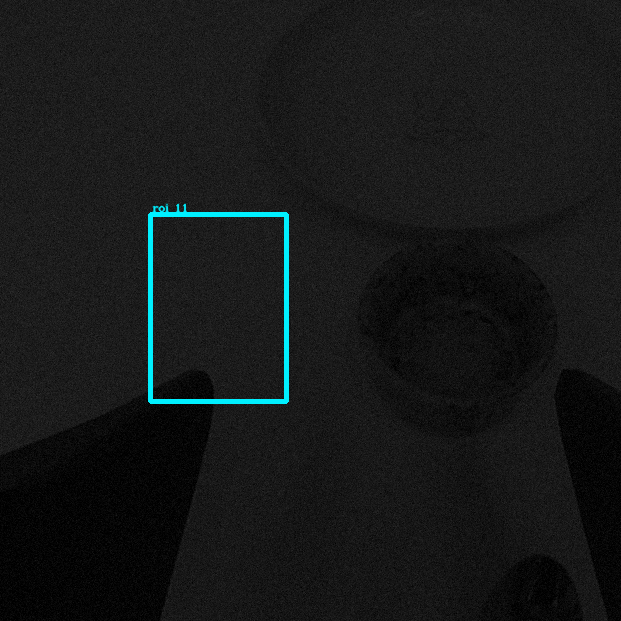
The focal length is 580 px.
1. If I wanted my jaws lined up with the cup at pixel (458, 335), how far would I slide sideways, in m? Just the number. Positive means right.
0.029
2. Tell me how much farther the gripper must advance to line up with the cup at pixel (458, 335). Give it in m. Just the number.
0.067
